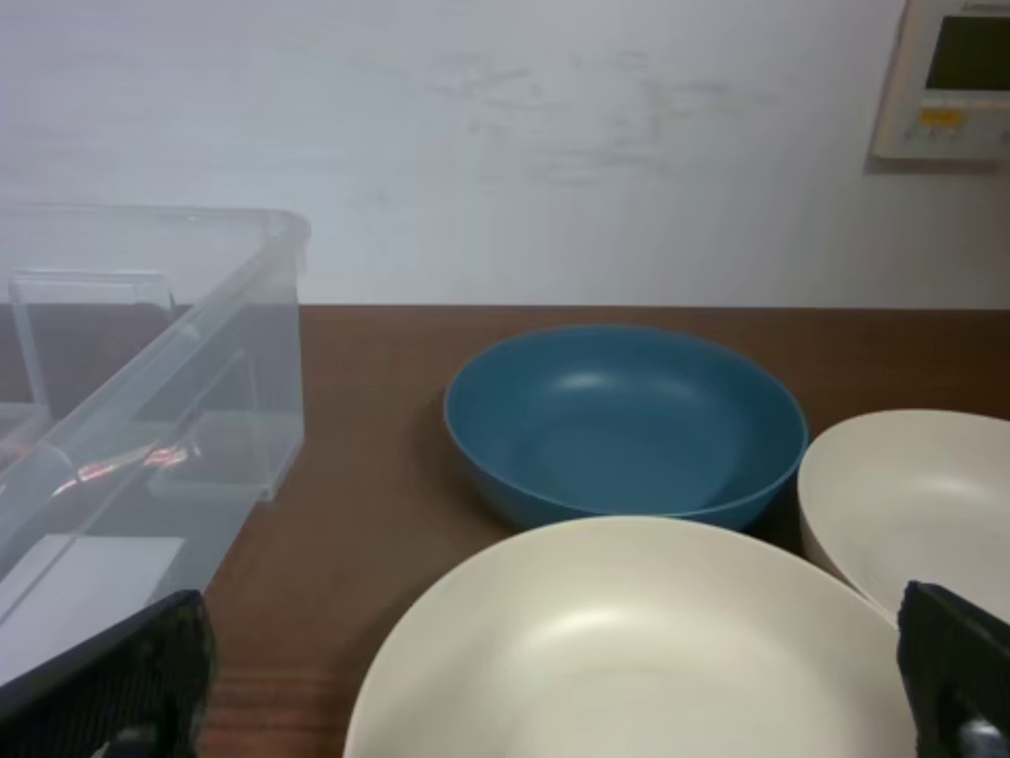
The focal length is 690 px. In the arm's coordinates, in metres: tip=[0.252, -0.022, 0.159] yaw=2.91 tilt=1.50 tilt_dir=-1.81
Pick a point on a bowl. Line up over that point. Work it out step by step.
Bowl: pixel (615, 420)
Going straight down, the gripper lands: below the image
Error right in the image ≈ 0.053 m
Error up in the image ≈ 0.316 m
Image right, in the arm's axes = (cos(yaw), sin(yaw)) = (cos(2.91), sin(2.91)) = (-0.973, 0.230)
Image up, in the arm's axes = (-sin(yaw), cos(yaw)) = (-0.230, -0.973)
Move = error right × image right + error up × image up = 0.053 × (-0.973, 0.230) + 0.316 × (-0.230, -0.973) = (-0.124, -0.295) m
Goal = tip + move = (0.252, -0.022) + (-0.124, -0.295) = (0.128, -0.317) m
Length of the move = √((-0.124)² + (-0.295)²) = 0.320 m
Lined up before the move (within 0.02 m)? 0.320 ≥ 0.02, so no
